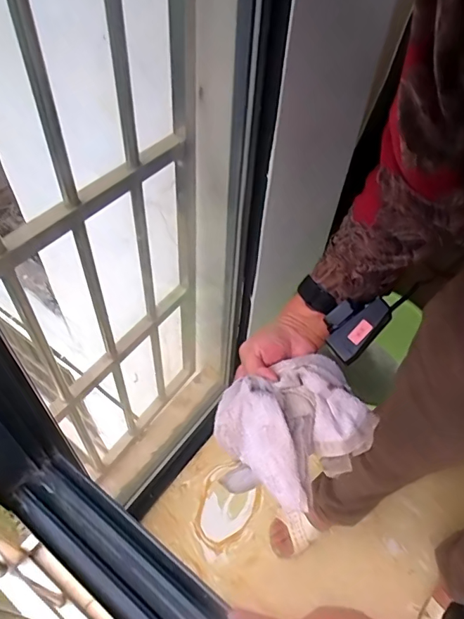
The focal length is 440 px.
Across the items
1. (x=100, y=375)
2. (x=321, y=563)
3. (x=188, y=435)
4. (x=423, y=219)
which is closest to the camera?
(x=423, y=219)

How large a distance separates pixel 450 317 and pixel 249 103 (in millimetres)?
376

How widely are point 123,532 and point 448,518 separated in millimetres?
862

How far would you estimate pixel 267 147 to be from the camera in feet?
2.04

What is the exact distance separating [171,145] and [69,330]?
1.61 meters

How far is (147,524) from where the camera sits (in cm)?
99.0

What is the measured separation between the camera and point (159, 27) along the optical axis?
1.857ft

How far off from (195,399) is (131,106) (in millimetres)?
801

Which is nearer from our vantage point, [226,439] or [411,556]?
[226,439]

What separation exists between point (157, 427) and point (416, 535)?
669 millimetres

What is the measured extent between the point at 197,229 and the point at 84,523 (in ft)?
1.75

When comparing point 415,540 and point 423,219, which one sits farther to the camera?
point 415,540

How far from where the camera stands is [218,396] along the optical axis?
3.960 feet

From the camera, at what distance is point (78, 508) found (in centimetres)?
51.2

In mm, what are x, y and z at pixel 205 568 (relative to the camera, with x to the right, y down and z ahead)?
(-56, 554, 953)

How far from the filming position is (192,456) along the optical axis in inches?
43.45

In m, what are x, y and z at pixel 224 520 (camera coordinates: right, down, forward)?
(-0.017, 0.485, 1.024)

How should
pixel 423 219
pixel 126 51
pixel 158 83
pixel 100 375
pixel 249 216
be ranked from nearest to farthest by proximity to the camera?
pixel 423 219, pixel 126 51, pixel 158 83, pixel 249 216, pixel 100 375

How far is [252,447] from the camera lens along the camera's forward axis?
40.5cm

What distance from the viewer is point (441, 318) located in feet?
1.88

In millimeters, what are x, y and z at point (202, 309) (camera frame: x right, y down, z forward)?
(-71, -1, 1063)

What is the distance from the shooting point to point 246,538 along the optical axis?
1003 mm

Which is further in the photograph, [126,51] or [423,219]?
[126,51]
